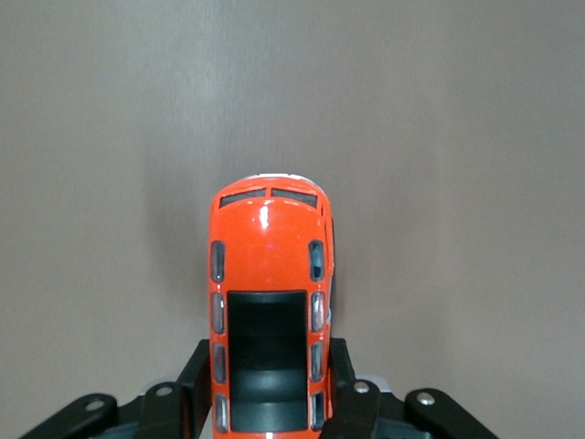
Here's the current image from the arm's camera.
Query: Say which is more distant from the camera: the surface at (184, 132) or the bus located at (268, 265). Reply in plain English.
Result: Looking at the surface at (184, 132) and the bus located at (268, 265), the one further back is the surface at (184, 132).
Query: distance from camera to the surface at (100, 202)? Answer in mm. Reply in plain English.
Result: From where the picture was taken, the surface at (100, 202) is about 163 millimetres away.
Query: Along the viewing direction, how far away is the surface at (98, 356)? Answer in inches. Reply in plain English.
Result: The range from the camera to the surface at (98, 356) is 6.5 inches.
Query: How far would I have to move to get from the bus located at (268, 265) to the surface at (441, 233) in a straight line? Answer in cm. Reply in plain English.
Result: Measured in 3D, the distance from the bus located at (268, 265) to the surface at (441, 233) is 9.7 centimetres.
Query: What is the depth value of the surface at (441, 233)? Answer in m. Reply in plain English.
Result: Relative to the camera, the surface at (441, 233) sits at a depth of 0.176 metres.
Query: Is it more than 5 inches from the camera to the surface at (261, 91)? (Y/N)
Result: Y
